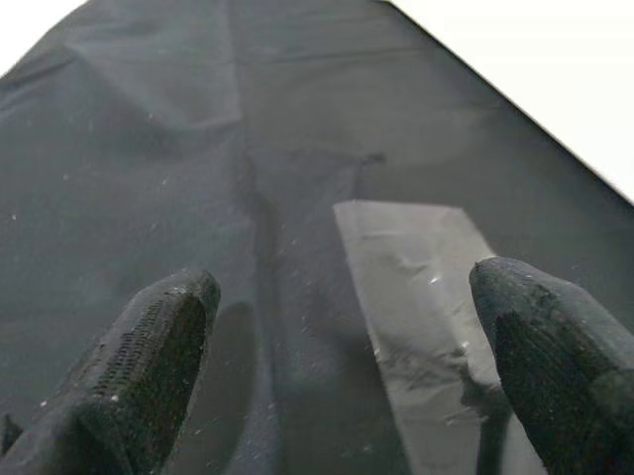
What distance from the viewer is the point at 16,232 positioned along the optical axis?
154mm

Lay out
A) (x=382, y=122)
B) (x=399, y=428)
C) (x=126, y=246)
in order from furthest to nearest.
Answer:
(x=382, y=122) → (x=126, y=246) → (x=399, y=428)

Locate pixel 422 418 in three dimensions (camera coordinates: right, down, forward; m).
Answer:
(0.028, 0.050, 0.108)

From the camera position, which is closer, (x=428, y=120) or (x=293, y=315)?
(x=293, y=315)

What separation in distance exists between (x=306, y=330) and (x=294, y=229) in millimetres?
47

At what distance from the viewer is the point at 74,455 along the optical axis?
0.182 feet

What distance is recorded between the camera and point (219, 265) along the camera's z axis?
147 mm

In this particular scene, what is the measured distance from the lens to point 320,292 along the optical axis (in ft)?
0.45

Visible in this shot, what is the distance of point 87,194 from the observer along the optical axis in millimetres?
169

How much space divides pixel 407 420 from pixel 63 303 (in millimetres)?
115

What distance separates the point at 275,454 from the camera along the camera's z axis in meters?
0.10

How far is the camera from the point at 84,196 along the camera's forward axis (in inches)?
6.63

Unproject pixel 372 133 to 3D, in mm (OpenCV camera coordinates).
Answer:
(29, -52, 208)

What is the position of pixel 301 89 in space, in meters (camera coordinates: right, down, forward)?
(-0.009, -0.085, 0.237)

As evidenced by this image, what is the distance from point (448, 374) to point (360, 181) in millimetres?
95

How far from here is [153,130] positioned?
0.20 m

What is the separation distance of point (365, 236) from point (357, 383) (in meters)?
0.06

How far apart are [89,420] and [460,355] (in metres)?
0.09

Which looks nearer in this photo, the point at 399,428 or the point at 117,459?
the point at 117,459

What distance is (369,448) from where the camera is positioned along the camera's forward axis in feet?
0.34

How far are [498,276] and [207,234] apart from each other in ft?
0.35

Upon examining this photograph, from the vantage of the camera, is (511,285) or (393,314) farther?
(393,314)

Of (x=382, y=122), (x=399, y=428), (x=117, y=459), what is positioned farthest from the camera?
(x=382, y=122)
